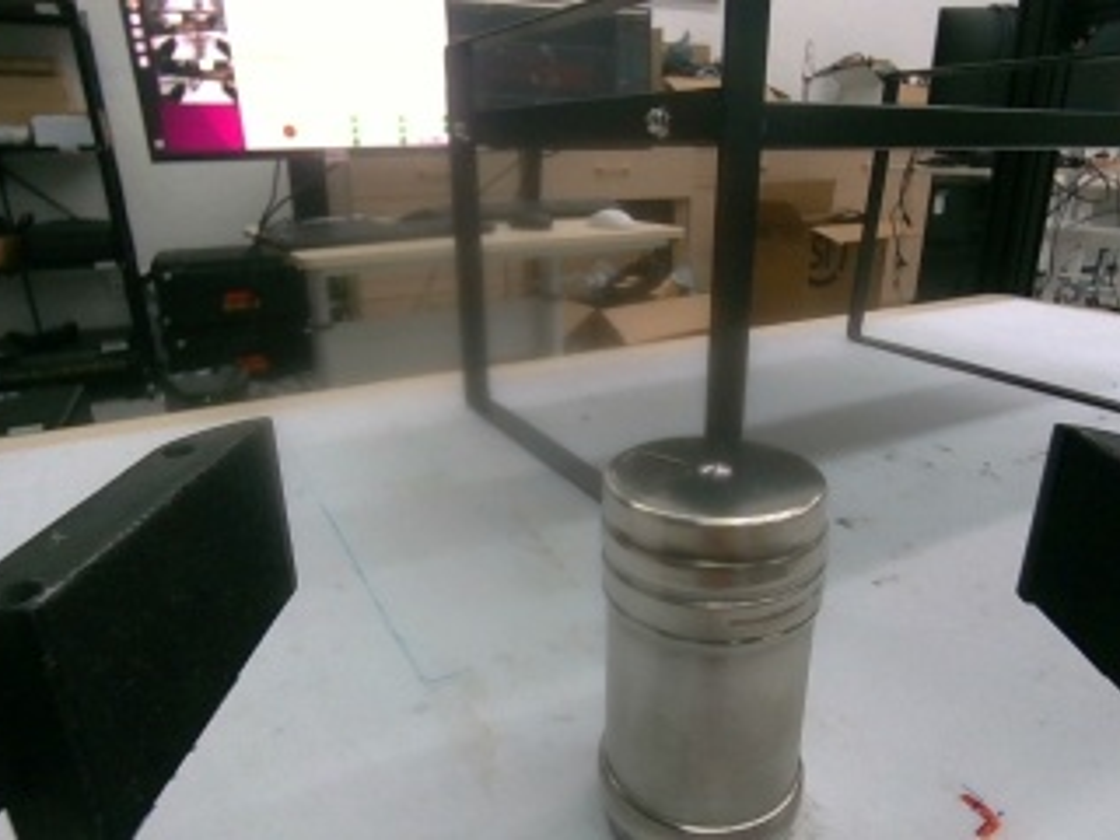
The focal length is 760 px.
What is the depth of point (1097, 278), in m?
2.86
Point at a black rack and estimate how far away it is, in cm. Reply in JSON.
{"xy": [722, 117], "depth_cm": 20.8}
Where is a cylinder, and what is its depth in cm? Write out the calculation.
Location: (715, 509)
Opposite edges: (612, 638), (811, 640)
Size in the image = sqrt((811 - 612)^2 + (640 - 638)^2) = 199 px
Actual size ≈ 3.6 cm
Distance from the camera = focal length * actual size / size in the image = 760 * 3.6 / 199 = 13.7 cm
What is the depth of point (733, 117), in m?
0.21
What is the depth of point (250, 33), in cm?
143.1
